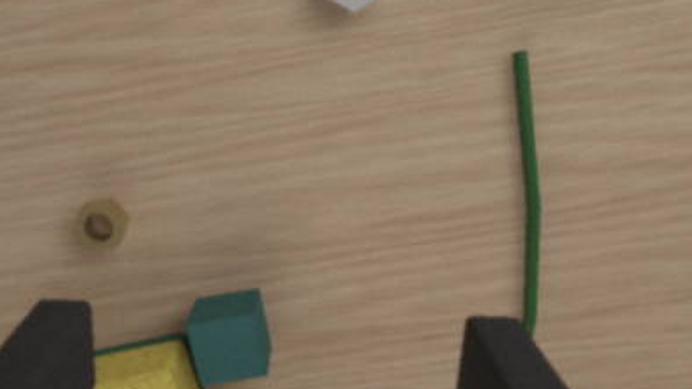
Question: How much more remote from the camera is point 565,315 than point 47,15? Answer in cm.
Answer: 3.4 centimeters

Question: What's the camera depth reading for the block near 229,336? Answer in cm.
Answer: 22.1 centimeters

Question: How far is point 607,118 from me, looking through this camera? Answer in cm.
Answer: 23.3 centimeters

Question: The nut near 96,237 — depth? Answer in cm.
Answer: 23.0 centimeters

